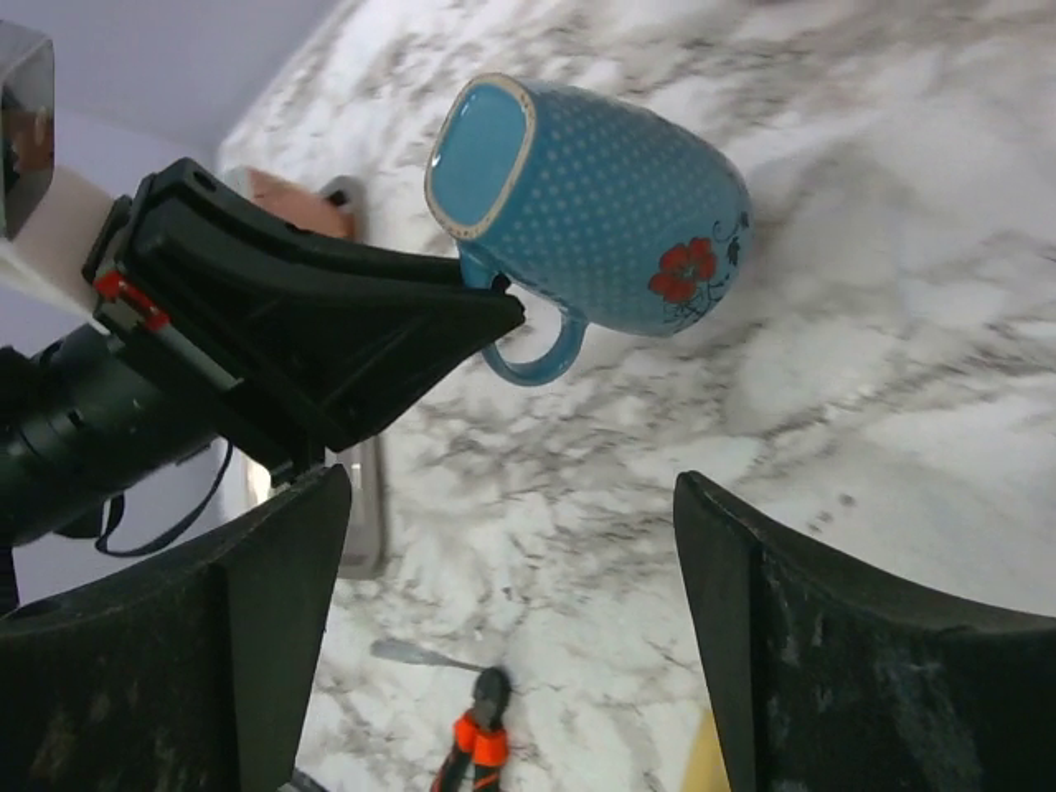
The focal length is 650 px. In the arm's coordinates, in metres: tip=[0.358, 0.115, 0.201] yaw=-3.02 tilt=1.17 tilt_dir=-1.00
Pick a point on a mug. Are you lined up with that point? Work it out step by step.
Mug: pixel (611, 205)
Where the gripper would land if lowered straight down: (833, 474)
Offset right in the image ≈ -0.011 m
Offset up in the image ≈ 0.086 m
Image right, in the arm's axes = (cos(yaw), sin(yaw)) = (cos(-3.02), sin(-3.02)) = (-0.993, -0.121)
Image up, in the arm's axes = (-sin(yaw), cos(yaw)) = (0.121, -0.993)
Move = offset right * image right + offset up * image up = -0.011 * (-0.993, -0.121) + 0.086 * (0.121, -0.993) = (0.021, -0.084) m
Goal = tip + move = (0.358, 0.115) + (0.021, -0.084) = (0.379, 0.031) m
Length of the move = sqrt(0.021^2 + (-0.084)^2) = 0.087 m
Lined up (within 0.02 m)? 0.087 >= 0.02, so no
